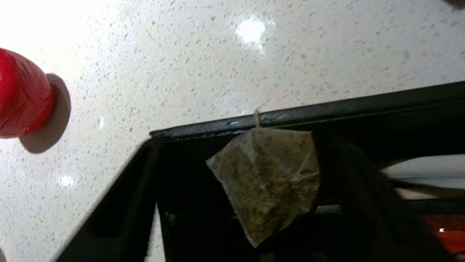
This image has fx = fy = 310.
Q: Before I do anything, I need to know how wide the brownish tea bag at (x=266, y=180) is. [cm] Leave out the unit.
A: 3.9
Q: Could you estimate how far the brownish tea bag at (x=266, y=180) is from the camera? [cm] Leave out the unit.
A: 11.2
